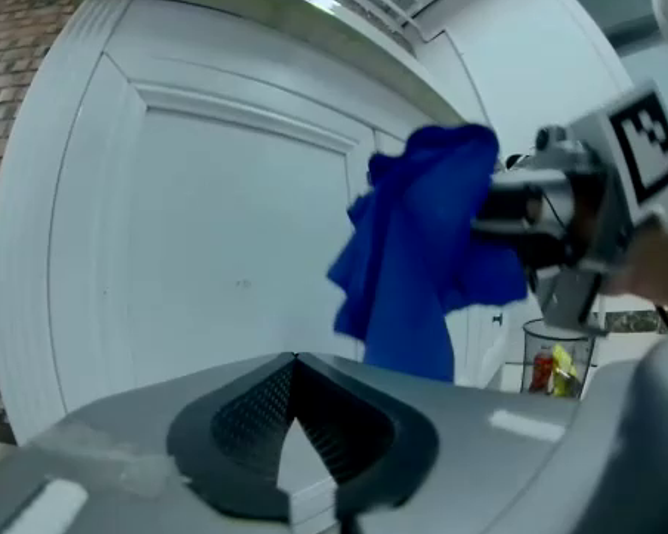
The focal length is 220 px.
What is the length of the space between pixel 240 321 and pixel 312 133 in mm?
176

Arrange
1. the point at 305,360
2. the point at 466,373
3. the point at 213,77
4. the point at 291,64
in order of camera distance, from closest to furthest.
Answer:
1. the point at 305,360
2. the point at 213,77
3. the point at 291,64
4. the point at 466,373

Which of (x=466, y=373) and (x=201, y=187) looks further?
(x=466, y=373)

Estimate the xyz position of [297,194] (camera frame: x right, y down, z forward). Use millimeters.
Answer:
(-29, -61, 179)

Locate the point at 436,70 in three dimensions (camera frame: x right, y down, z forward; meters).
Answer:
(0.908, -1.511, 1.372)

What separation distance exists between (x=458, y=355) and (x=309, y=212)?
367 millimetres

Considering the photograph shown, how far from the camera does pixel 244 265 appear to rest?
0.489ft

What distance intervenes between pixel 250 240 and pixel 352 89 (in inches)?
8.83

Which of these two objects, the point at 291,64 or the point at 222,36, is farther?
the point at 291,64

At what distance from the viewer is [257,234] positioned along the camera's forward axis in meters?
0.16

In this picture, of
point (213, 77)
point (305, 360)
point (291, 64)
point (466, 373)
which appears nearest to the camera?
point (305, 360)

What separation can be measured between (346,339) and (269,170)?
0.541ft

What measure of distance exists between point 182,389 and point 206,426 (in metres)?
0.02

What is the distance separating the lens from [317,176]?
0.630 feet

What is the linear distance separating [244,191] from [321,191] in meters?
0.07

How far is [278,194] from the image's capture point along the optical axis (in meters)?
0.17

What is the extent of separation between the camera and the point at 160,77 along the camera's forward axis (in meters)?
0.10

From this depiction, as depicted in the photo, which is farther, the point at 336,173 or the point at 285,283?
the point at 336,173

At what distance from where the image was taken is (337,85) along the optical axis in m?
0.21

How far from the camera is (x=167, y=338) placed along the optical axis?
0.11 meters

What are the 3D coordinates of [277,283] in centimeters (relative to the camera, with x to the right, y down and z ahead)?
(-4.3, 1.3, 16.6)

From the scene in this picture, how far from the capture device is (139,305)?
0.10 meters

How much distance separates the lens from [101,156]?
0.08m
